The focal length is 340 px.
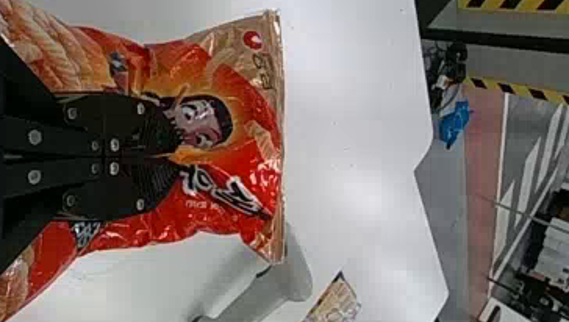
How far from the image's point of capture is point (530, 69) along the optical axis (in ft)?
6.84

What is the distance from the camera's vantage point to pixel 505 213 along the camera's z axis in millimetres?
5516

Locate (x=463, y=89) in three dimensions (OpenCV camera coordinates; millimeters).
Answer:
(1411, -562, 2635)

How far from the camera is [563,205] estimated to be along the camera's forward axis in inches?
340.54

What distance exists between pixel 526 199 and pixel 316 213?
7307 millimetres

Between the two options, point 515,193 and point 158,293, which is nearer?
point 158,293

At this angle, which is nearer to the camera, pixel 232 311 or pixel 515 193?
pixel 232 311

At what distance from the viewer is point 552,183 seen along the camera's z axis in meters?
7.88

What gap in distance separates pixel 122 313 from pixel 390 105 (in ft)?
1.47

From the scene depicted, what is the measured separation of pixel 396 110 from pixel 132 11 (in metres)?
0.42

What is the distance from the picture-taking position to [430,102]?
223.4 cm

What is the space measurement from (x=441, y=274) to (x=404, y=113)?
963 millimetres

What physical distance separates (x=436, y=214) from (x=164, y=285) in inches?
131.30

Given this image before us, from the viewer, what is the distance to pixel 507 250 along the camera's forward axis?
6.89 metres

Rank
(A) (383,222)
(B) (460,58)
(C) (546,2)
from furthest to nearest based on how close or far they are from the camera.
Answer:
(B) (460,58)
(C) (546,2)
(A) (383,222)

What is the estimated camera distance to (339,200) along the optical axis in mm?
531

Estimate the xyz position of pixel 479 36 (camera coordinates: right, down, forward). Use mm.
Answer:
(788, -504, 1345)

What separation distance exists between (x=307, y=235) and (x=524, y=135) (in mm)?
5182

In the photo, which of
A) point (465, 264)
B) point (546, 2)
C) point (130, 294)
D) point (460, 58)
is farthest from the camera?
point (465, 264)

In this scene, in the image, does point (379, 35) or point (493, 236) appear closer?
point (379, 35)

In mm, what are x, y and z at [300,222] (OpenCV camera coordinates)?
(24, 88, 483)

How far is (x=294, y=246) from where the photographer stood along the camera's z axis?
0.41 metres

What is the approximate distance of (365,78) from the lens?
46.2 centimetres
